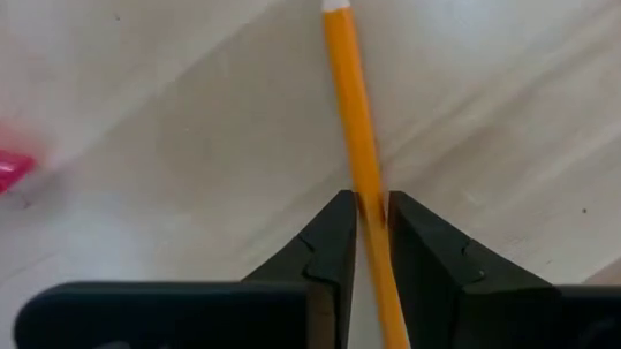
If someone behind the camera can't find the thin orange wooden pencil near (336,8), should I say check to the left or right of the pink pen near (1,166)?
right
From the camera's view, is it untrue that the thin orange wooden pencil near (336,8) is not to the right of the pink pen near (1,166)?
yes
